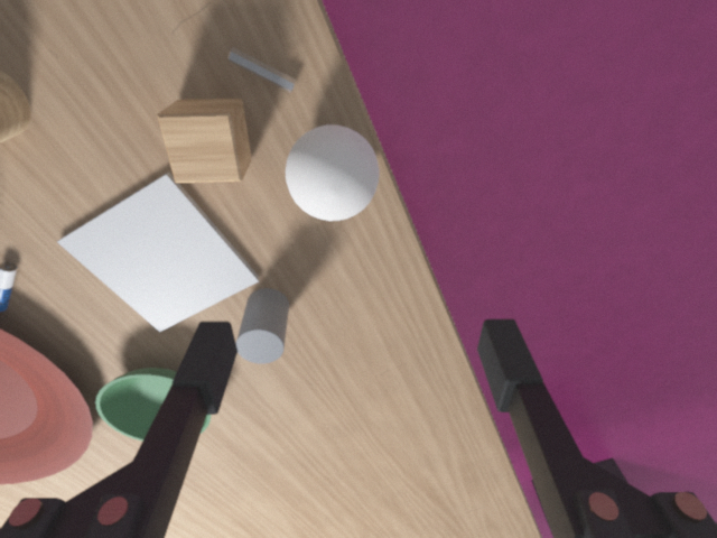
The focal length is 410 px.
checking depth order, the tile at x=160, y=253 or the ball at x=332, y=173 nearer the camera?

It looks like the ball is nearer.

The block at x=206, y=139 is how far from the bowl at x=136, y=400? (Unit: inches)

Around 11.2 in.

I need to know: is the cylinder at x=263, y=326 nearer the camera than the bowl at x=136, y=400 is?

Yep

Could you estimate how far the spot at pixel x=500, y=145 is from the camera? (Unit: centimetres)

Maybe 120.7 cm.

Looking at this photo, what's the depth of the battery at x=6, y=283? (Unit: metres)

Approximately 0.302 m.

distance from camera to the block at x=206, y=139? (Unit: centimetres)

Estimated at 22.4 cm.

